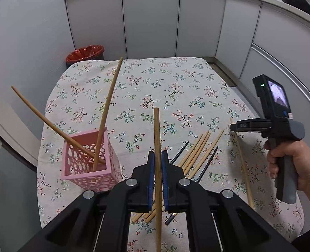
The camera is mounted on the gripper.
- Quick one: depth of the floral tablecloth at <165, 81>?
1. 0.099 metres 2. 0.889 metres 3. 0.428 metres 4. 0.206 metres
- 3.
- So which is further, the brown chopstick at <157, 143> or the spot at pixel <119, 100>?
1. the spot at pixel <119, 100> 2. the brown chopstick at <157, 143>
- 1.
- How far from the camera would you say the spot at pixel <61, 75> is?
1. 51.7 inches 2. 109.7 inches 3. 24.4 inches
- 3.
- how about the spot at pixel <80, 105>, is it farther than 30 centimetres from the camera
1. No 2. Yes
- 2.
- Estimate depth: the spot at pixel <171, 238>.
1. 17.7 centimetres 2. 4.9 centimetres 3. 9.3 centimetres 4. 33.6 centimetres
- 1.
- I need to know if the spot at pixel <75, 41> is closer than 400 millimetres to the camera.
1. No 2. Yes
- 1.
